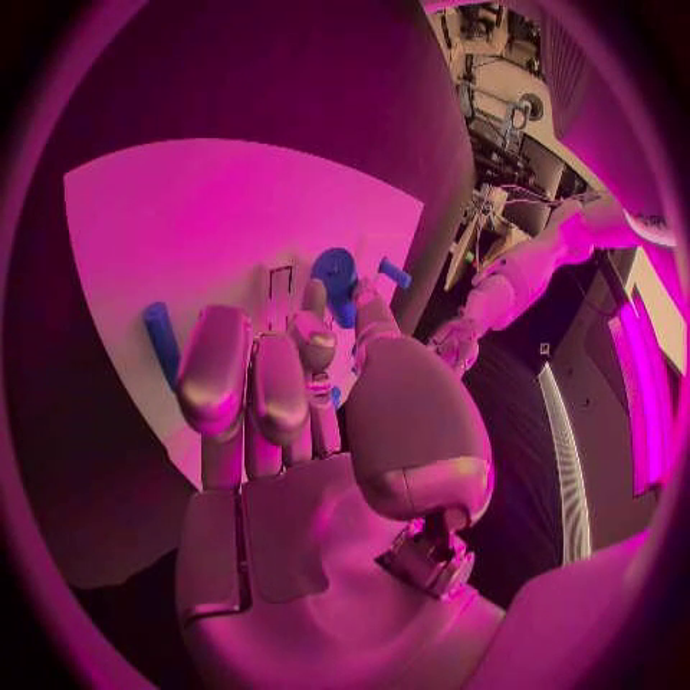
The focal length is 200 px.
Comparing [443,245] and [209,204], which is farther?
[443,245]

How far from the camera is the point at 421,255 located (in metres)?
0.39

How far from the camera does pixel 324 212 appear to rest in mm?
146

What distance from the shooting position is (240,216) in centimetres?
10.0

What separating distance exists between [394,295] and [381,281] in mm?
101

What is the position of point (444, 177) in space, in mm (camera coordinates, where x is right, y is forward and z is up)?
(206, 293, 262)

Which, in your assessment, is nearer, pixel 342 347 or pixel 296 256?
pixel 296 256

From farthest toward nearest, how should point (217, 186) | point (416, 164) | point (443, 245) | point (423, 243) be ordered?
point (443, 245) > point (423, 243) > point (416, 164) > point (217, 186)

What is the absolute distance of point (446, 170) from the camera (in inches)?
11.18

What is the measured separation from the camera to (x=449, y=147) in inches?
9.74

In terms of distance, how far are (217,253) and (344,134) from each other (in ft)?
0.39

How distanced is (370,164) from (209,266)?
15.8cm

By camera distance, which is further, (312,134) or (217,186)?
(312,134)

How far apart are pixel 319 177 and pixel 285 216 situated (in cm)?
3.7

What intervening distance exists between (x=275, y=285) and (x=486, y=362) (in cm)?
242.6

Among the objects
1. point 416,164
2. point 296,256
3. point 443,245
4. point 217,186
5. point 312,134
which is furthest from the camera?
point 443,245

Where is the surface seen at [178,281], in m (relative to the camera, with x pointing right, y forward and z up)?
(-0.094, 0.088, 0.030)

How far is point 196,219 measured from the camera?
80mm

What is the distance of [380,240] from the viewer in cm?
22.8

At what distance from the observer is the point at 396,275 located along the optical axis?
23.7cm

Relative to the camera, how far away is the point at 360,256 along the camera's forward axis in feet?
0.70

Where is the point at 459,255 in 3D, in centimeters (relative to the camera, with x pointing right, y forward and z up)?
(104.7, 143.7, 62.6)

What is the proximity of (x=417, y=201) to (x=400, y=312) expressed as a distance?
237 millimetres
